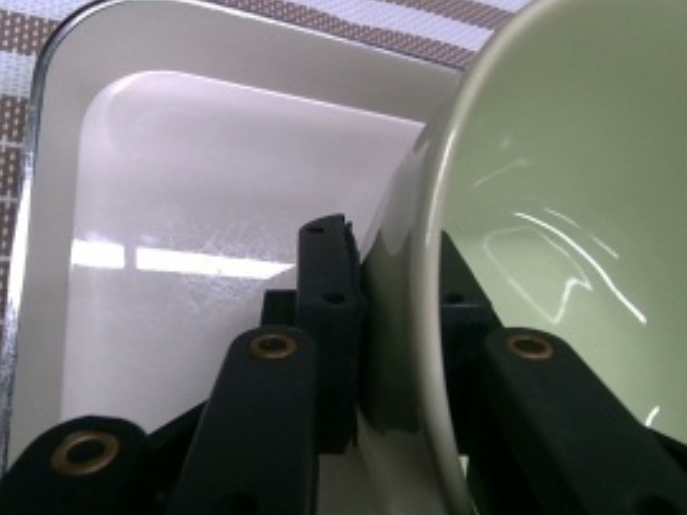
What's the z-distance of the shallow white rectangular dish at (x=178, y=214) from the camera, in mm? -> 121
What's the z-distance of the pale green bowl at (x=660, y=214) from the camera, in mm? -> 133
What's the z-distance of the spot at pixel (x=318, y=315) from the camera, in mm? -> 79
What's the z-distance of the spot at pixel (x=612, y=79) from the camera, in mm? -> 108
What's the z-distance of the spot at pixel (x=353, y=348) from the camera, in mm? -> 79
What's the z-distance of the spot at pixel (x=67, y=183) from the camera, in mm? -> 109
